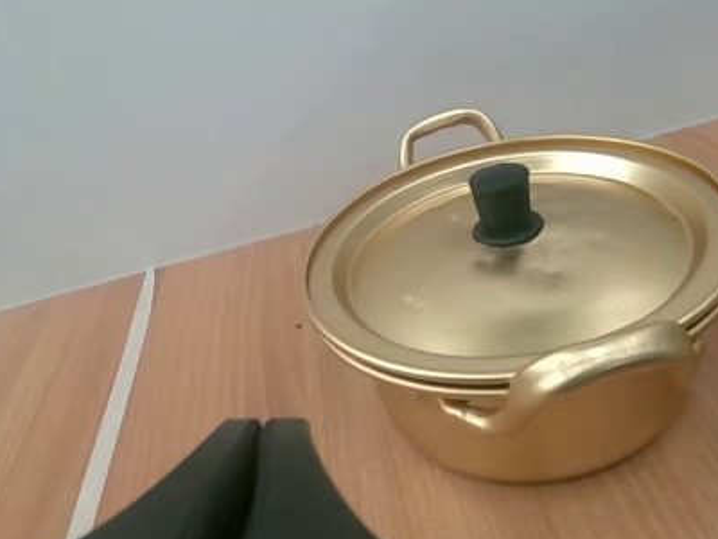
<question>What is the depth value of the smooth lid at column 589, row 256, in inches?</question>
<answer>around 10.0 inches</answer>
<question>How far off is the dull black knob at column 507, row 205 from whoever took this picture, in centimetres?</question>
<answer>around 26.4 centimetres</answer>
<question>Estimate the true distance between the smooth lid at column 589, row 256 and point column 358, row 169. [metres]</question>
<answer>around 0.245 metres</answer>
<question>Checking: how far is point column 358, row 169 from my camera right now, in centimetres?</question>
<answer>around 47.6 centimetres</answer>
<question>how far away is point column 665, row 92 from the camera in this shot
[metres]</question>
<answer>around 0.468 metres</answer>
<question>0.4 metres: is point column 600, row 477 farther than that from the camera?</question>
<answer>no</answer>
